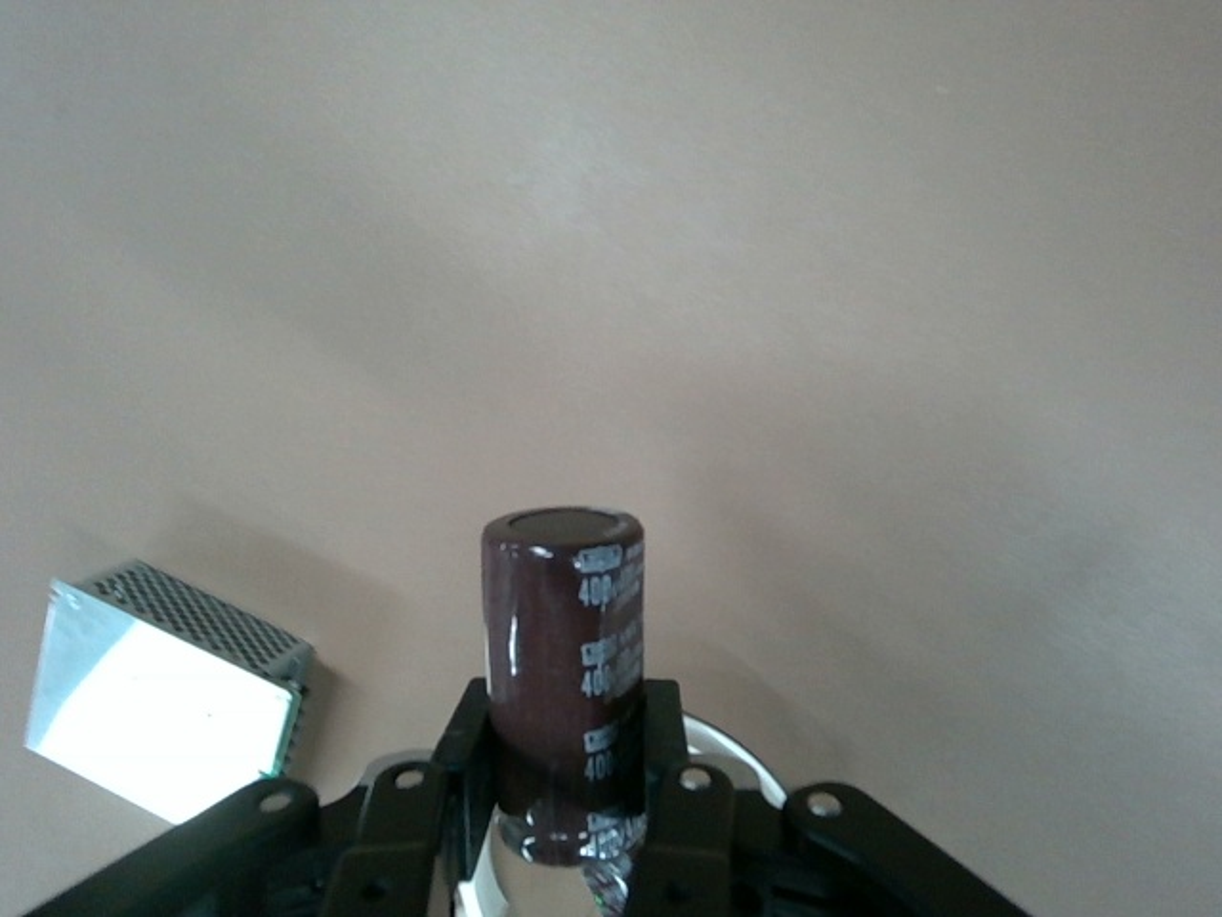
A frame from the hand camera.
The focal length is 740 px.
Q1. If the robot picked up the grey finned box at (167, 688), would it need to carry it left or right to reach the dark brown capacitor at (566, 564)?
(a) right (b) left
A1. a

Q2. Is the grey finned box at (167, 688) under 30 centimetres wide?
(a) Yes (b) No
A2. a

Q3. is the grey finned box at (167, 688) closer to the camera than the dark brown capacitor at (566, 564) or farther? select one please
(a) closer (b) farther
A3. b

